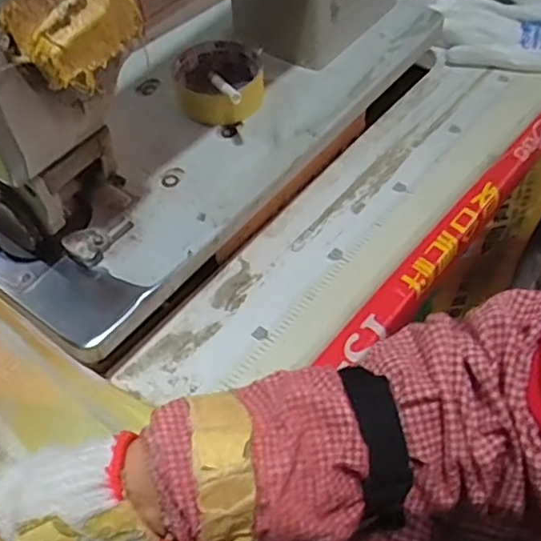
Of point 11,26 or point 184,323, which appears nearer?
point 11,26

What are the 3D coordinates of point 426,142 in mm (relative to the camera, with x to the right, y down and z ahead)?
(152, -124, 613)

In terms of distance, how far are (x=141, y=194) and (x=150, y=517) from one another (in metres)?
0.286

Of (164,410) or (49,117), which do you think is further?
(49,117)

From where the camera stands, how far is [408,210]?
0.559 metres

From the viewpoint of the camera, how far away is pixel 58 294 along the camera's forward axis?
0.449m

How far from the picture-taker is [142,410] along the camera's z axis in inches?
16.47

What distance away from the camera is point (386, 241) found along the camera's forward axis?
53.7cm

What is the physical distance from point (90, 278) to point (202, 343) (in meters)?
0.098

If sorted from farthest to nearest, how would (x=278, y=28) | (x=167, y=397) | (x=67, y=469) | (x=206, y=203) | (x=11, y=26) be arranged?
(x=278, y=28) > (x=206, y=203) > (x=167, y=397) > (x=11, y=26) > (x=67, y=469)

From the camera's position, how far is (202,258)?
47.6 centimetres

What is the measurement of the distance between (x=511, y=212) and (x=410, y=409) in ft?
1.902

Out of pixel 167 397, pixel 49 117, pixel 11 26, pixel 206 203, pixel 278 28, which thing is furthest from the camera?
pixel 278 28

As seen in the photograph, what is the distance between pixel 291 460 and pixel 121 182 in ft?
0.898

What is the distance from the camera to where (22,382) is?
42.1 centimetres

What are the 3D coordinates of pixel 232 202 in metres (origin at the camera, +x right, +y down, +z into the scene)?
(-0.030, -0.054, 0.495)

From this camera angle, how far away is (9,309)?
460 mm

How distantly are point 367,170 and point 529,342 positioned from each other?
0.312 metres

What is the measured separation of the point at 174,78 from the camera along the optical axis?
1.835ft

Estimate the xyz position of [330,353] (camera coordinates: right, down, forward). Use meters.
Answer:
(0.046, 0.063, 0.462)

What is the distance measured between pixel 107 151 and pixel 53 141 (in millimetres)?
60

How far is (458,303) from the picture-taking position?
0.935 m
